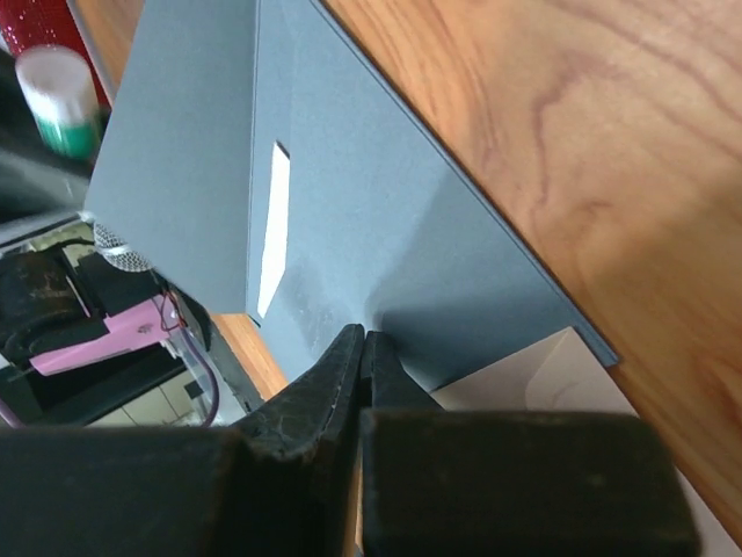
camera depth of the green-and-white glue stick: 150 millimeters.
the green-and-white glue stick grip opening: 19 millimeters.
